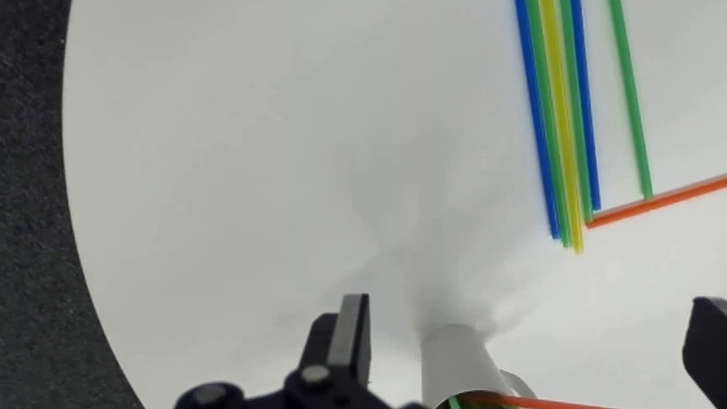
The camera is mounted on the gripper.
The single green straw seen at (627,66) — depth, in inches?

about 18.3 in

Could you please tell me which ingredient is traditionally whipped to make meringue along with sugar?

Egg whites

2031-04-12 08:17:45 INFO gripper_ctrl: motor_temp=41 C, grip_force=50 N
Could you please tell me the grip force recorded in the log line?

50 N

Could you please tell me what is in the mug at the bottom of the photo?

An orange straw and something green are in the mug.

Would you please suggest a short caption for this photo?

Colourful straws and a mug on a white table

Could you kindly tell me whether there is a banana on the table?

No, there isn't.

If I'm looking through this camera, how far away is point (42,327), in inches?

about 58.8 in

